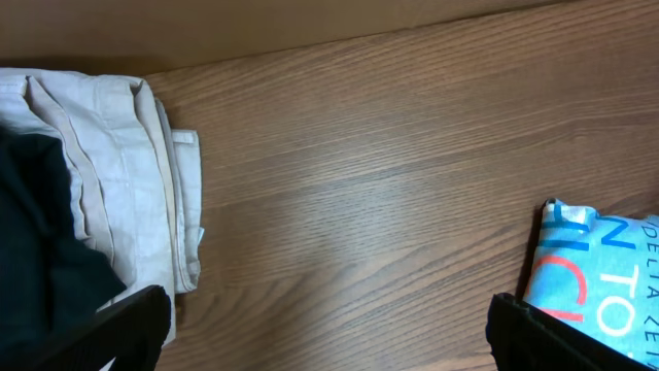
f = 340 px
Q1. How far is the blue cloth located at (593, 282) laterally from where the fingertips are? Answer in cm. Roughly is fine. Reply in plain English.
A1. With respect to the gripper tips, the lateral displacement of the blue cloth located at (593, 282) is 26 cm to the right.

Q2. Which way is the black garment located at (60, 281) from the gripper, left or right? Reply in plain English.
A2. With respect to the fingers, the black garment located at (60, 281) is located on the left.

